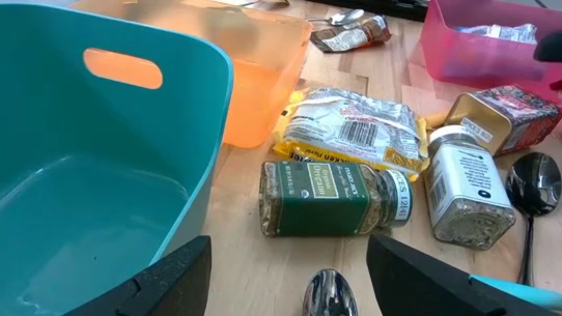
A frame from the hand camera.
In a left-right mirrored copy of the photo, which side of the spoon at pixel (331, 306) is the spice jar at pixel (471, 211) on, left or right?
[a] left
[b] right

a

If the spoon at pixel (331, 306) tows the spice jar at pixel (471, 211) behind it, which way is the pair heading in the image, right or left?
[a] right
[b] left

b

